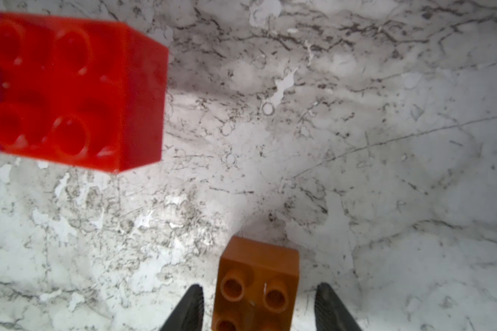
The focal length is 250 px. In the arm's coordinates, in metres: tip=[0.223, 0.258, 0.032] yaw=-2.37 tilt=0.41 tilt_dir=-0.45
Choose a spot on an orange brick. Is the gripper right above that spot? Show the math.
Orange brick: at (255, 312)
Spot straight below the gripper: (262, 301)
Error right in the picture ≈ -0.003 m
Error up in the picture ≈ -0.005 m
Picture right, in the arm's axes = (cos(yaw), sin(yaw)) = (cos(-2.37), sin(-2.37)) = (-0.717, -0.697)
Picture up, in the arm's axes = (-sin(yaw), cos(yaw)) = (0.697, -0.717)
Move = error right × picture right + error up × picture up = -0.003 × (-0.717, -0.697) + (-0.005) × (0.697, -0.717) = (-0.001, 0.006) m
Goal = tip + move = (0.223, 0.258) + (-0.001, 0.006) = (0.222, 0.264) m
Distance to move = √((-0.001)² + 0.006²) = 0.006 m
Lined up (within 0.02 m)? 0.006 < 0.02, so yes
